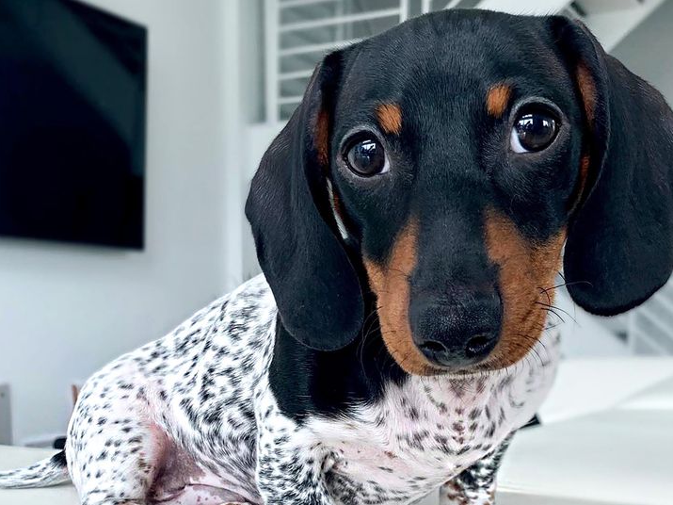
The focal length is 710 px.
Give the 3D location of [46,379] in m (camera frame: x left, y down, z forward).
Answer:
(1.10, 0.48, 2.69)

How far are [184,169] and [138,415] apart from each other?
2.60m

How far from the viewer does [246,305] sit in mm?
1080

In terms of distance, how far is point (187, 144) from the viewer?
11.7 ft

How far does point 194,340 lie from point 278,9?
314 centimetres

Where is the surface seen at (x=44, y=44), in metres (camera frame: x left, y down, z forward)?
(1.07, -0.76, 2.59)

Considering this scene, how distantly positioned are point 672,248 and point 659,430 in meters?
1.44

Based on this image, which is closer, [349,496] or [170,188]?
[349,496]

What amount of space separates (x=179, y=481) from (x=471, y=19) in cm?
80

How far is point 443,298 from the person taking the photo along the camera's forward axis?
0.58 meters

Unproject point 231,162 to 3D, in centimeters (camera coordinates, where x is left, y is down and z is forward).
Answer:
(57, -49, 383)

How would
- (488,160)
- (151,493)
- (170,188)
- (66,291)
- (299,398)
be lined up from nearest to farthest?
(488,160) < (299,398) < (151,493) < (66,291) < (170,188)

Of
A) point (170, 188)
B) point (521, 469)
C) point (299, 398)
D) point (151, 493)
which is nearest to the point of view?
point (299, 398)

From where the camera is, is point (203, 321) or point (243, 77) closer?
point (203, 321)

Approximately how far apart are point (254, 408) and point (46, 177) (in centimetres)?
202

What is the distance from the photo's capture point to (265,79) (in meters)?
3.92

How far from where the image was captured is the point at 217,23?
3.79 meters

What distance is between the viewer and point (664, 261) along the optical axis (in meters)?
0.72

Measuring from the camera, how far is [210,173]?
372 centimetres

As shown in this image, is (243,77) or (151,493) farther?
(243,77)

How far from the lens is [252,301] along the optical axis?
1.08 metres

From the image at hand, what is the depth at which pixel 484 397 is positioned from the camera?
0.80 m

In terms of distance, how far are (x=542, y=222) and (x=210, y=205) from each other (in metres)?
3.16
